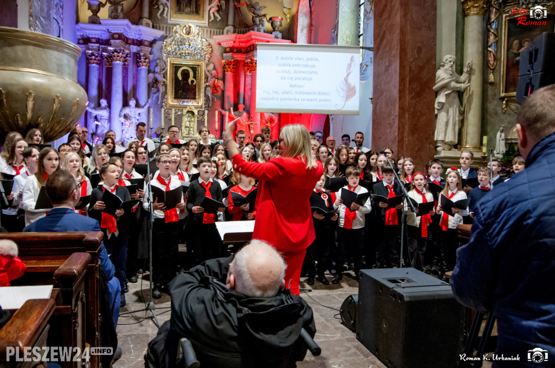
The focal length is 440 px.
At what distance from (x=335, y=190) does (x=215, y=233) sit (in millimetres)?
1584

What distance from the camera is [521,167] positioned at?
18.1 ft

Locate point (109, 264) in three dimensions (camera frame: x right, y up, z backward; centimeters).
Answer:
(-109, -52, -286)

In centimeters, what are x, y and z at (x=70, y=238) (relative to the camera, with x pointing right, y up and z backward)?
(-115, -30, -244)

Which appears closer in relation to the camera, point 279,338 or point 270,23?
point 279,338

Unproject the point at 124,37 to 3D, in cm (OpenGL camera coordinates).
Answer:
(-523, 501, -1501)

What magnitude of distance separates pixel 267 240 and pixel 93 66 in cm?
1402

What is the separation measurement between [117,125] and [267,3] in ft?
24.9

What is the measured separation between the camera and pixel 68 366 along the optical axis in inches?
81.8

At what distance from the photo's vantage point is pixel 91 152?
754cm

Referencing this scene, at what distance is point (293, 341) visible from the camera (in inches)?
63.0

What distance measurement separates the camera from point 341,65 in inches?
274

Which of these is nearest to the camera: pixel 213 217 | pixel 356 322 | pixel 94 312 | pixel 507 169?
pixel 94 312

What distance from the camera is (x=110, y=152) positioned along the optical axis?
7.27m

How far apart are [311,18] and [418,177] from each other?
11.9 m

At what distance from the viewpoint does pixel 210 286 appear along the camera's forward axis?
185 centimetres

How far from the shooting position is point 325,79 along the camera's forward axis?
692 centimetres

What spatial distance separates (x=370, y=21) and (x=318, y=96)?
4.74 m

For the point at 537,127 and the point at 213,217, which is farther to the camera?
the point at 213,217

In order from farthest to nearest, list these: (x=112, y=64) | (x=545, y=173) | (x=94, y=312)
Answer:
1. (x=112, y=64)
2. (x=94, y=312)
3. (x=545, y=173)

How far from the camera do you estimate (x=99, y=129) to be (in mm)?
14469

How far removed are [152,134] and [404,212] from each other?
1255 cm

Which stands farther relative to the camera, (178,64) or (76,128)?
(178,64)
